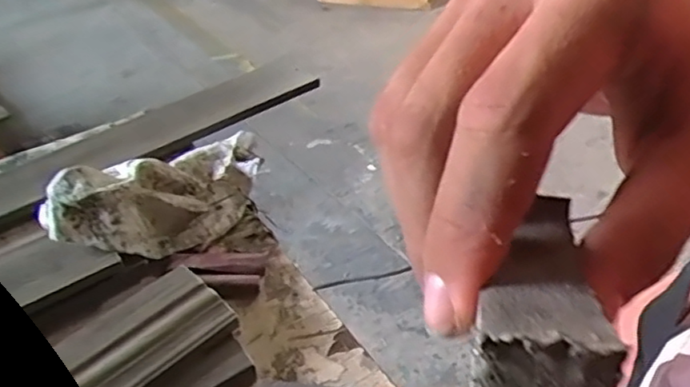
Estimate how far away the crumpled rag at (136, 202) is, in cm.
61.4
